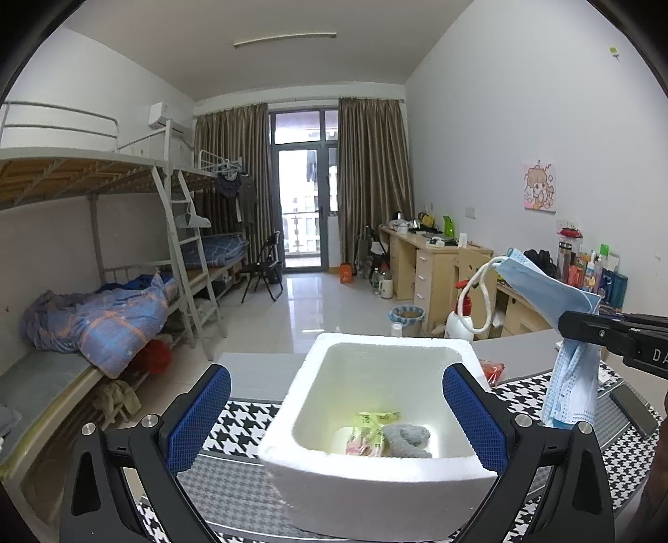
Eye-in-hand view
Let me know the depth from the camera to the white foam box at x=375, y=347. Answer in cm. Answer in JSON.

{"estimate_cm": 27.3}

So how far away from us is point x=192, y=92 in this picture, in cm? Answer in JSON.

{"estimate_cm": 258.7}

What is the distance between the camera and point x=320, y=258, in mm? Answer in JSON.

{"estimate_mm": 4029}

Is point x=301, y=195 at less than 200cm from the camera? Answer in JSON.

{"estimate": false}

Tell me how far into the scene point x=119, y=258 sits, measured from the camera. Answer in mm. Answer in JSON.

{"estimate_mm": 1917}

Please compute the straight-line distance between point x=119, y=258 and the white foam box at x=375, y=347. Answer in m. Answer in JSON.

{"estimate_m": 2.820}

